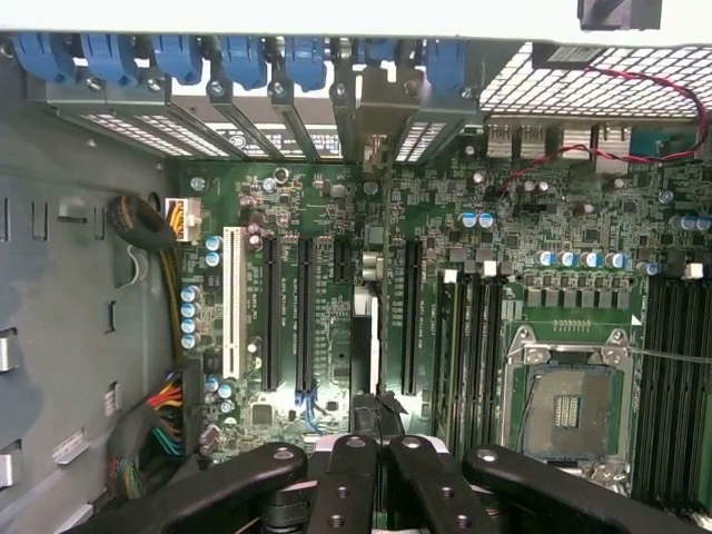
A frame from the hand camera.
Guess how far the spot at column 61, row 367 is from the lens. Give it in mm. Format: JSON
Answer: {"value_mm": 167}
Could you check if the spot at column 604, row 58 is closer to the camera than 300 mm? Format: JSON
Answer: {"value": true}
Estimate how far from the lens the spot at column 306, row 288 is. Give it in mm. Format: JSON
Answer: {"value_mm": 255}
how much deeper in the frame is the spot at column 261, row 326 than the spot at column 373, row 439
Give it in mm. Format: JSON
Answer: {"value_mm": 144}
